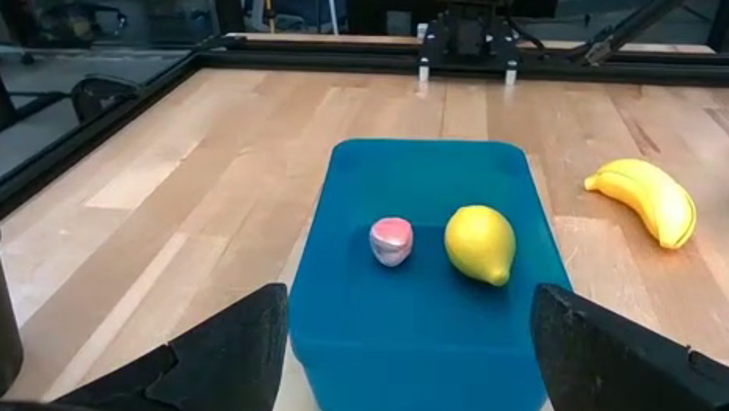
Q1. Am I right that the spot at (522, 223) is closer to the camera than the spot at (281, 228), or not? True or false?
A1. True.

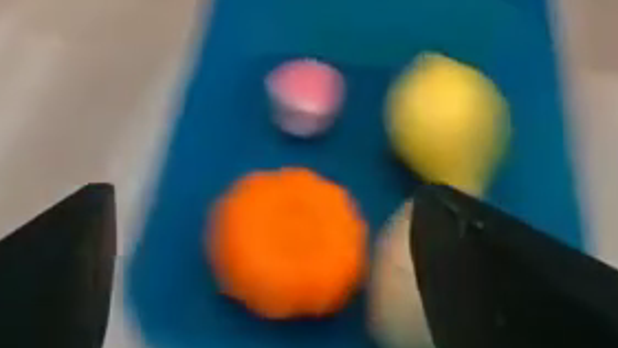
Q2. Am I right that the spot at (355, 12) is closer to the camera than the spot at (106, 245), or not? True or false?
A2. False.

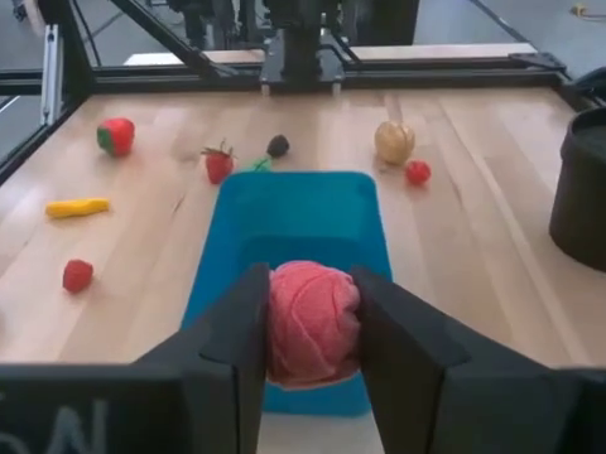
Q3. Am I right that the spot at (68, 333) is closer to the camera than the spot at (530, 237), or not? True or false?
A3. True.

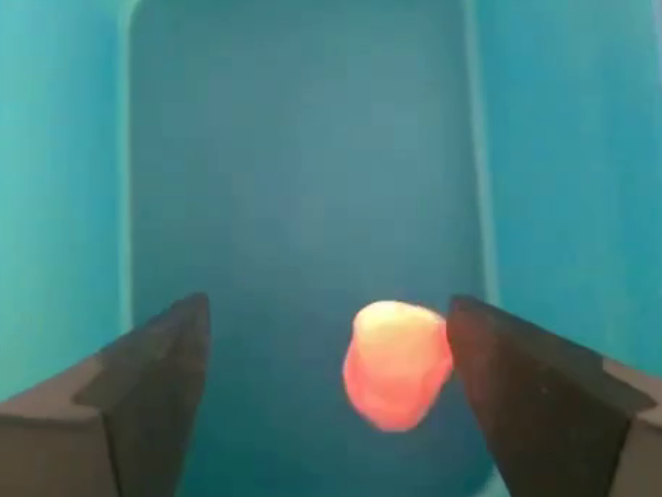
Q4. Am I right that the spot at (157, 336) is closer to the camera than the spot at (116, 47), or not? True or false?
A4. True.

